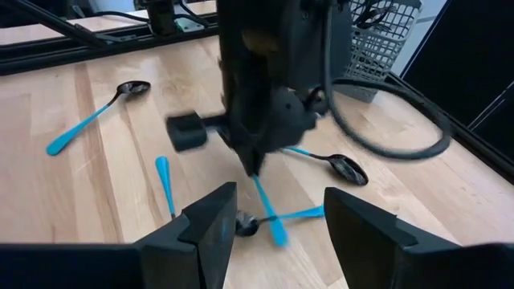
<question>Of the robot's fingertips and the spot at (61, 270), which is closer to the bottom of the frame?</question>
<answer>the spot at (61, 270)</answer>
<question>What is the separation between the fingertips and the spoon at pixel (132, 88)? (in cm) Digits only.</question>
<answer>44.0</answer>
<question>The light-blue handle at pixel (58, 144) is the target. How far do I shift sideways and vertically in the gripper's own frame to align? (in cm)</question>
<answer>30.7 left / 7.6 down</answer>
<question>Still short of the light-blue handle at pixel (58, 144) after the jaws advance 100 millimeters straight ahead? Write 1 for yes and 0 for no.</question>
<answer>1</answer>
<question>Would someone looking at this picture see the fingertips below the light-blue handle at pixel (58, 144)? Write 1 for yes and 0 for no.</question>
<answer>1</answer>
